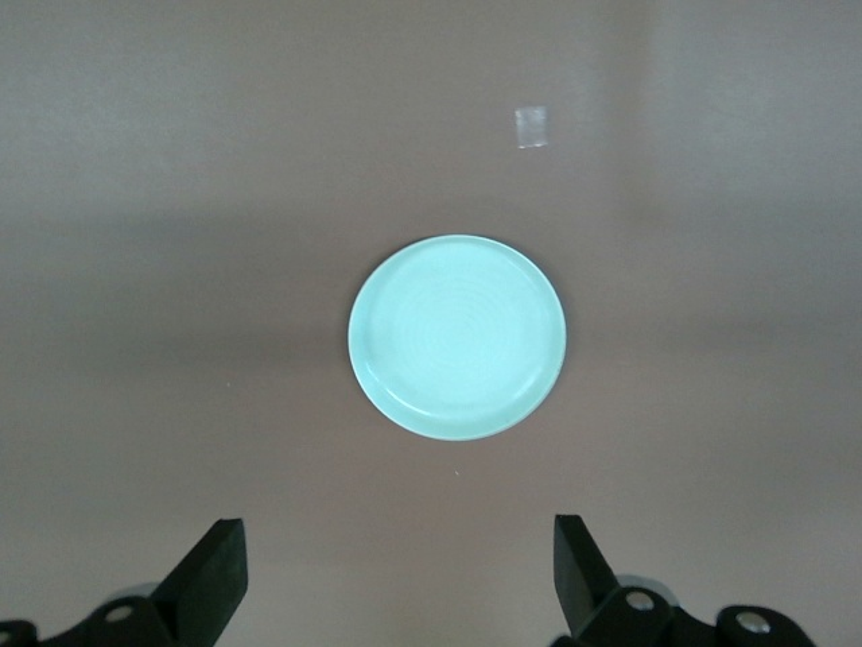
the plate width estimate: 7.3 in
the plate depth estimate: 18.0 in
